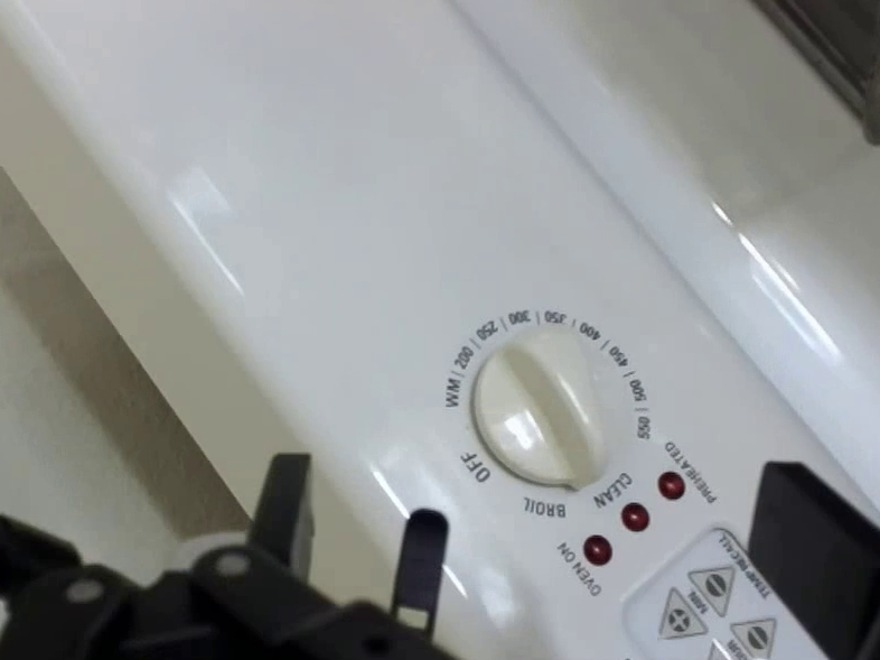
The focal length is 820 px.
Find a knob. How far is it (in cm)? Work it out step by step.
Pixel: (532, 405)
Edge pixels: (518, 335), (553, 484)
Span in pixels = √((553 - 518)² + (484 - 335)²) = 153 px
Real span ≈ 5.0 cm
Distance = focal length × real span / span in pixels = 820 × 5.0 / 153 = 26.8 cm
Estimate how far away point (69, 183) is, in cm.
28.6
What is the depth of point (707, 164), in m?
0.398
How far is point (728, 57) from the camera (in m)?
0.377
